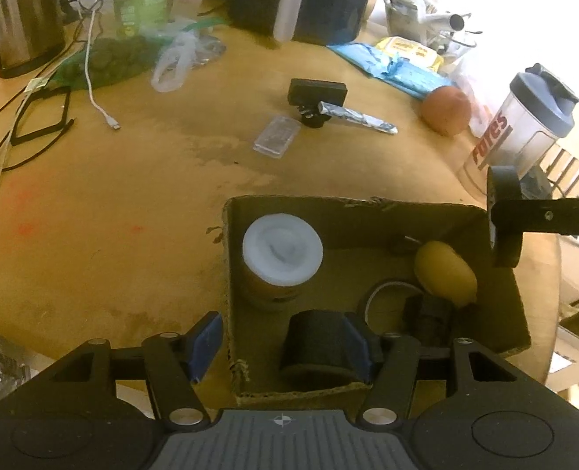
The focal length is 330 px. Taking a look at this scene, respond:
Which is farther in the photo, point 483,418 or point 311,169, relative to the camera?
point 311,169

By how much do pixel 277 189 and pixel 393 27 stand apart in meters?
0.507

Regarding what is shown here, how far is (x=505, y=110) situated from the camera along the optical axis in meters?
0.302

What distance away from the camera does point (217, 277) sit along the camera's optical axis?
0.881 ft

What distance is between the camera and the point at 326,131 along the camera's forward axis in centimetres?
39.6

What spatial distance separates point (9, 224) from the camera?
0.249m

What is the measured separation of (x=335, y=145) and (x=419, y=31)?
376 millimetres

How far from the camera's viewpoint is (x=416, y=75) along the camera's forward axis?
1.559 feet

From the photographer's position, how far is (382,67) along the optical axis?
49.3cm

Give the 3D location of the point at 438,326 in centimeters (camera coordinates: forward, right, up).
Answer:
(23.9, 12.1, -7.3)

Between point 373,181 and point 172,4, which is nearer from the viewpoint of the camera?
point 373,181

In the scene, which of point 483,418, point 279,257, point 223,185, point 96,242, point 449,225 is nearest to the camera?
point 483,418

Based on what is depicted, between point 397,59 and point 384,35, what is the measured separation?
0.219 m

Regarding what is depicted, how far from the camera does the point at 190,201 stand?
0.304 m

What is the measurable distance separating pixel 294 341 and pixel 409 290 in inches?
5.44

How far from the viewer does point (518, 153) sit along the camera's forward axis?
30.8cm

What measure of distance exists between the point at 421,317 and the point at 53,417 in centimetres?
25.0

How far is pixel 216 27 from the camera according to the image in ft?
1.715

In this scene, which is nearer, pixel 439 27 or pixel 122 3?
pixel 122 3

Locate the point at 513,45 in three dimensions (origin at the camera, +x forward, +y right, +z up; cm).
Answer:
(44.1, 43.7, 37.2)

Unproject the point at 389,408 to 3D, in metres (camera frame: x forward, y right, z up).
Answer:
(0.062, 0.022, -0.038)

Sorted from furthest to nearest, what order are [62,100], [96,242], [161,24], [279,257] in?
[161,24] > [62,100] > [96,242] > [279,257]

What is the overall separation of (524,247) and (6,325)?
603 millimetres
